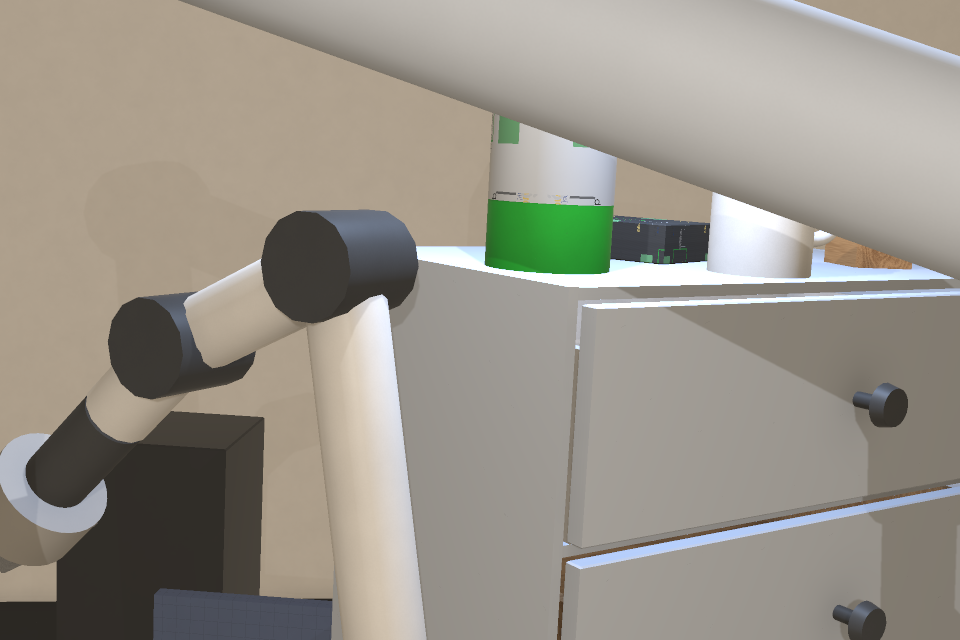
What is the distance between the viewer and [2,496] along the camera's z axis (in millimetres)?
727

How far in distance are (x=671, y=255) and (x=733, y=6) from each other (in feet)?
1.55

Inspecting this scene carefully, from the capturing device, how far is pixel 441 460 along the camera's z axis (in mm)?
729

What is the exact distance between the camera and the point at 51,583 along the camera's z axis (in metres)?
3.60

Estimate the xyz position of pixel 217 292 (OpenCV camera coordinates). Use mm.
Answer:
(-141, -15, 653)

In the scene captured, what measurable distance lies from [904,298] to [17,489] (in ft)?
1.85

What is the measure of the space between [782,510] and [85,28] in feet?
10.20

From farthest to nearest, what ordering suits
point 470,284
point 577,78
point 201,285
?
point 201,285, point 470,284, point 577,78

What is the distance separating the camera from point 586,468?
2.079 feet

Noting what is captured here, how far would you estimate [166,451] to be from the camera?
2.80 meters

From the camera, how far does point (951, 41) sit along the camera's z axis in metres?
3.83

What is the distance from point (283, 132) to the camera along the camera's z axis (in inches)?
138.98

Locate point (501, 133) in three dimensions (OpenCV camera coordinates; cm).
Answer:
(1.3, -10.9, 70.6)

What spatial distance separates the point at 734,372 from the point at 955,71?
362 millimetres

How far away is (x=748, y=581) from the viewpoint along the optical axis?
721mm

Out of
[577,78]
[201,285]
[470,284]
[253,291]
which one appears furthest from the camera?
[201,285]

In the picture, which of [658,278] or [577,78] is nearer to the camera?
[577,78]

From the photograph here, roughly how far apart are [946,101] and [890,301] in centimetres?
44.9

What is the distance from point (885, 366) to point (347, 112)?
292.8 centimetres

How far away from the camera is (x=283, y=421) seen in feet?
11.97

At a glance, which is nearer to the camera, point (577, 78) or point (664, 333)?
point (577, 78)

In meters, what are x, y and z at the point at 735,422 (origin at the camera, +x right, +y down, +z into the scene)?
(0.146, 0.059, 0.695)

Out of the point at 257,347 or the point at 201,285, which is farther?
the point at 201,285
